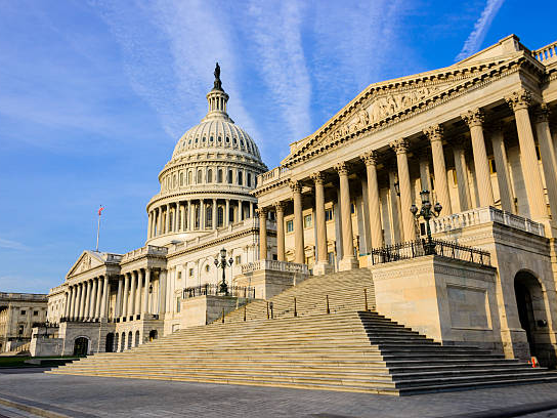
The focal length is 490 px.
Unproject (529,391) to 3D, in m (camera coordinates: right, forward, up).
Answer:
(7.89, 15.52, -5.74)

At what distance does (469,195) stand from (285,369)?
945 inches

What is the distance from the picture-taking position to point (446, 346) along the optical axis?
20197 millimetres

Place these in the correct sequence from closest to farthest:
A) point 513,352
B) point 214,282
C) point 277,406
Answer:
point 277,406, point 513,352, point 214,282

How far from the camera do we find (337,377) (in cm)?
1647

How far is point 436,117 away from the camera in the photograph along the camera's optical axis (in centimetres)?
3555

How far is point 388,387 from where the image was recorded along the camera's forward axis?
48.2 feet

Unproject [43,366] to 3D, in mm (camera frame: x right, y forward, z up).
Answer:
(-22336, 45684, -14943)

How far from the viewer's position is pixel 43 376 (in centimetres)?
2787

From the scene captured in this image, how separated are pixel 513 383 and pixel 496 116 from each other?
2183cm

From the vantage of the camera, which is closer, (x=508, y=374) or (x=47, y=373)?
(x=508, y=374)

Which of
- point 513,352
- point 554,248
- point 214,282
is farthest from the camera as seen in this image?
point 214,282

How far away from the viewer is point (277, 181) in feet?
169

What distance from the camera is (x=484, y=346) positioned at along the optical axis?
73.6ft

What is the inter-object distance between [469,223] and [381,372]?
13.2m

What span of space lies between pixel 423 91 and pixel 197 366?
26051 millimetres

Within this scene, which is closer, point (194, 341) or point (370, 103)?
point (194, 341)

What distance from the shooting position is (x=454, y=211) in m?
39.1

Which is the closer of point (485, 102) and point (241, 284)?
point (485, 102)

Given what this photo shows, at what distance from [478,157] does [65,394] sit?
1087 inches

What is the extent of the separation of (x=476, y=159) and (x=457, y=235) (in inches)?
331

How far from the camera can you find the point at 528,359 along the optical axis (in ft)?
78.4

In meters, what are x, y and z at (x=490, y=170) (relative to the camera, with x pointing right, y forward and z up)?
(16.26, 37.74, 2.94)
